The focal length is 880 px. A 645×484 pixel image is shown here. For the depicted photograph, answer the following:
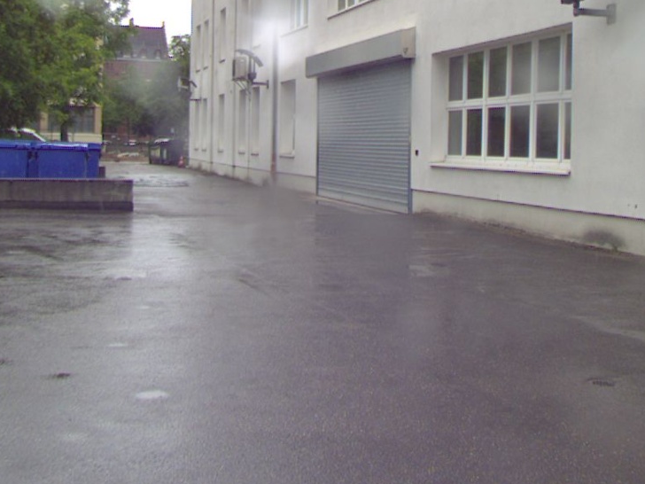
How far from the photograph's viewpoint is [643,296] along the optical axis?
8.72 metres

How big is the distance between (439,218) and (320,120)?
28.2 ft

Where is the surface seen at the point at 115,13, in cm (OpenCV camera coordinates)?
(-1341, -1418, 5506)

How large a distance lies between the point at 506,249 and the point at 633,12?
3440 millimetres

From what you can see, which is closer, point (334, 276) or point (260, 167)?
point (334, 276)

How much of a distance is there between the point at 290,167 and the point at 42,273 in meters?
17.8

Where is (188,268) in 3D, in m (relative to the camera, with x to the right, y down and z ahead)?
(-1.58, 0.28, 10.31)

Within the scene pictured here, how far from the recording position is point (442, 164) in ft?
56.2

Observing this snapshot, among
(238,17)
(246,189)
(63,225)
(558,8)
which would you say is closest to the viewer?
(558,8)

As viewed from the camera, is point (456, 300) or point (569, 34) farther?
point (456, 300)

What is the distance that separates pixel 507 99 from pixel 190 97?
27.1 meters

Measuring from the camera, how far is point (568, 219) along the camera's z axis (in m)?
13.3

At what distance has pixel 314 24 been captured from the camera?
24.4m

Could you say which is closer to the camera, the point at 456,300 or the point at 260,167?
the point at 456,300

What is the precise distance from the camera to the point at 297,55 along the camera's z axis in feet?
85.5

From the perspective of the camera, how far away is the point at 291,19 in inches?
1093

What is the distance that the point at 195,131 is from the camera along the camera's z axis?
4222 cm

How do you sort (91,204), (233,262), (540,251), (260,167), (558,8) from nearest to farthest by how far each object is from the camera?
1. (233,262)
2. (540,251)
3. (558,8)
4. (91,204)
5. (260,167)

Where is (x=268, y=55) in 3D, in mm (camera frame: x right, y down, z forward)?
(-1820, -5967, 28801)

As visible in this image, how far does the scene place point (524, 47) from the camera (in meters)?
15.3

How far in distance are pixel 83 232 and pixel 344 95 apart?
10419 millimetres

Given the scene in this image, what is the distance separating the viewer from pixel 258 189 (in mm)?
26766

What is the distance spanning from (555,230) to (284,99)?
1573cm
